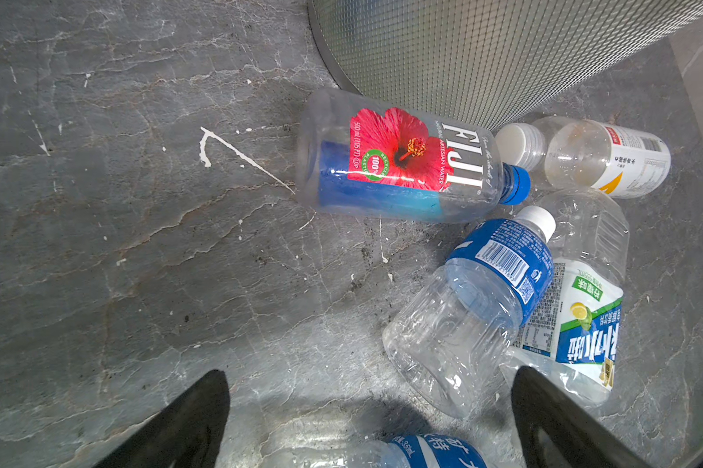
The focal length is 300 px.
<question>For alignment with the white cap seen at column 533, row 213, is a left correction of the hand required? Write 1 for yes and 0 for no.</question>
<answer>0</answer>
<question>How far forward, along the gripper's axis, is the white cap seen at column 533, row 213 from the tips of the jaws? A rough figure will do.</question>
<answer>Approximately 15 centimeters.</answer>
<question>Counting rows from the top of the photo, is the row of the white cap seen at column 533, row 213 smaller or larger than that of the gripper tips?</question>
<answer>Smaller.</answer>
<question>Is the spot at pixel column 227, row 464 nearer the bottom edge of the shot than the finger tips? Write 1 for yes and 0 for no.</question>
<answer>1.</answer>
